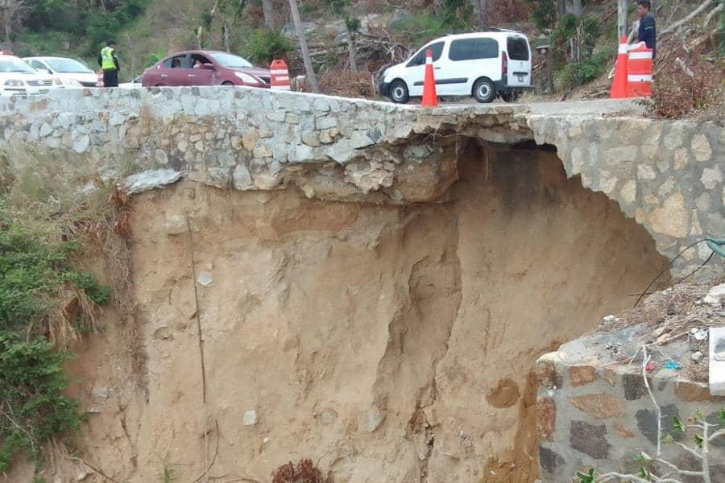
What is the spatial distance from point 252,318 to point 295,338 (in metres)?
0.56

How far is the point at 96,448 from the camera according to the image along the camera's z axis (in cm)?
786

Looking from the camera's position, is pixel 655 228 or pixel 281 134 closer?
pixel 655 228

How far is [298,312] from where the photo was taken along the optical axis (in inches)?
313

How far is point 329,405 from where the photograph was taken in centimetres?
789

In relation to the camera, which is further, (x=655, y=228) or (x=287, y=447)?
(x=287, y=447)

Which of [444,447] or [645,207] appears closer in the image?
[645,207]

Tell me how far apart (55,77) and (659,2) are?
507 inches

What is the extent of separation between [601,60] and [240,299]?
8119 millimetres

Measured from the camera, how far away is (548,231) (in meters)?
7.41

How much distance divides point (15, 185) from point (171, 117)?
232 centimetres

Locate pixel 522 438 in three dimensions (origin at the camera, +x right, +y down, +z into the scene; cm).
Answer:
(166, 204, 709)

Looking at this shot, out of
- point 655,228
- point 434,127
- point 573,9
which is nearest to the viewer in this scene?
point 655,228

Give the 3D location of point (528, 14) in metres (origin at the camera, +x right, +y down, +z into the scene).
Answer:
(4.41, -6.02, 18.14)

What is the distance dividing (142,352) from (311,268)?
2.26 metres

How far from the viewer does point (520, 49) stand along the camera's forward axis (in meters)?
11.9

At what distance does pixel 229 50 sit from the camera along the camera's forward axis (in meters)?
21.1

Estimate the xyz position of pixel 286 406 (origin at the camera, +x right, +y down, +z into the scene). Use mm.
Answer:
(-883, 1910, 7930)

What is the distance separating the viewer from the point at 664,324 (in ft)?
11.9

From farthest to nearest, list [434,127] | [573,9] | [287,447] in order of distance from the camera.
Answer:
[573,9] > [287,447] > [434,127]

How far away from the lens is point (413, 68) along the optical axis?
40.3 ft

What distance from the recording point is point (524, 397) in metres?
7.26

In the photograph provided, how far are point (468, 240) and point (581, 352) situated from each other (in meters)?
4.45
